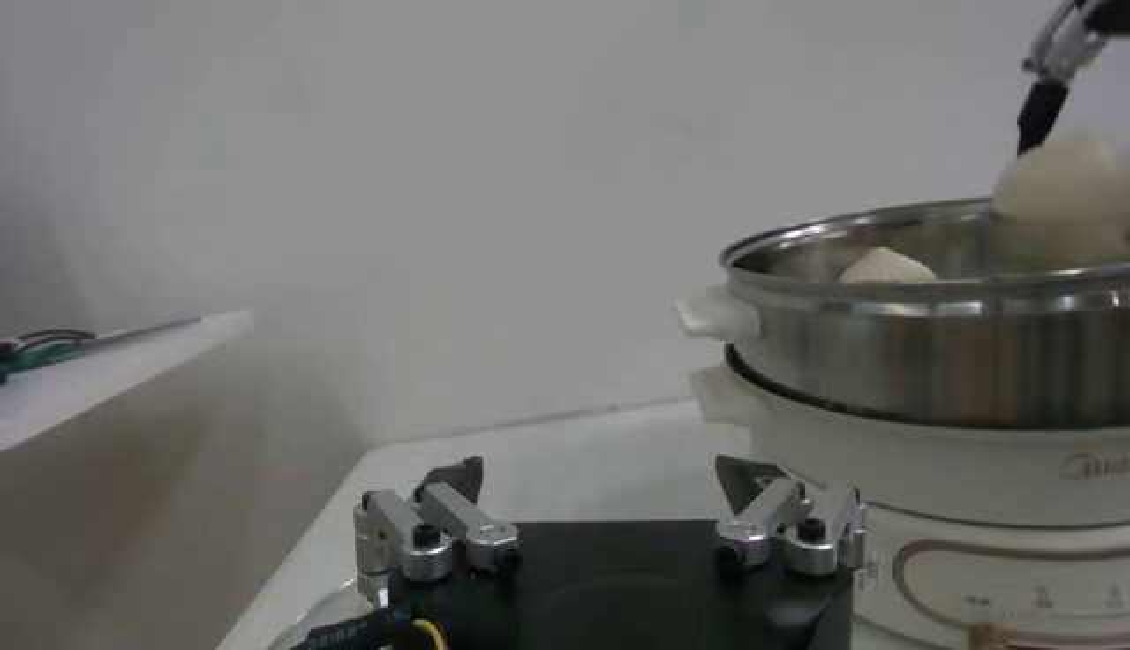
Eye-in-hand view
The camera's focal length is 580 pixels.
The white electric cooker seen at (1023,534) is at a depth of 28.3 cm.
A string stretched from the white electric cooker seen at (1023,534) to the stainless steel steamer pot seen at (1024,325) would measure 11.0 cm.
